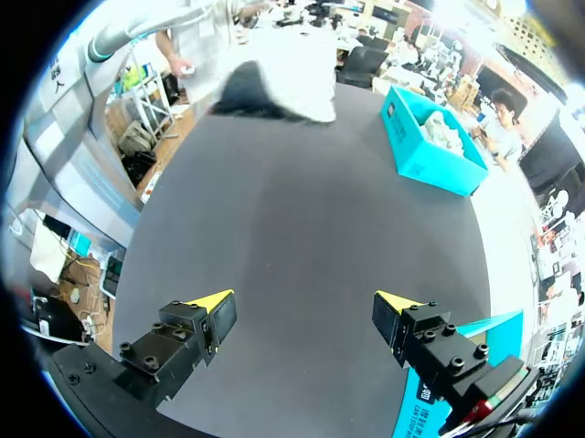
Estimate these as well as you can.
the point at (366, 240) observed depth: 380 millimeters
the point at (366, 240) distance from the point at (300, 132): 353 millimeters
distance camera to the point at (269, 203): 394 millimeters
